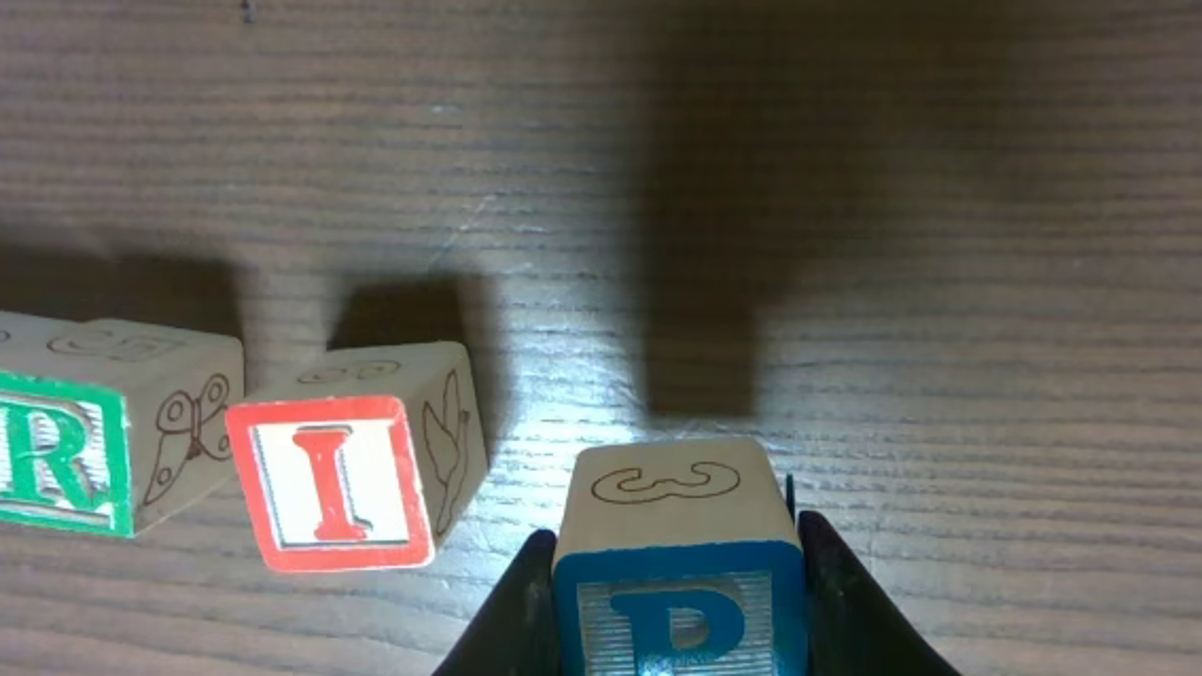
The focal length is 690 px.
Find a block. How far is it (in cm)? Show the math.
Location: (677, 560)
Edges: (554, 578), (802, 578)
Size in the image = 802 − 554 = 248 px
True size ≈ 2.8 cm
Distance = focal length × true size ÷ size in the image = 690 × 2.8 ÷ 248 = 7.8 cm
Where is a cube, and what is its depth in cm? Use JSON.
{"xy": [111, 390], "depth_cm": 10.8}
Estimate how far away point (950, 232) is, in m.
0.124
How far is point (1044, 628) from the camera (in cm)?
14.4
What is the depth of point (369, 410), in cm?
10.6
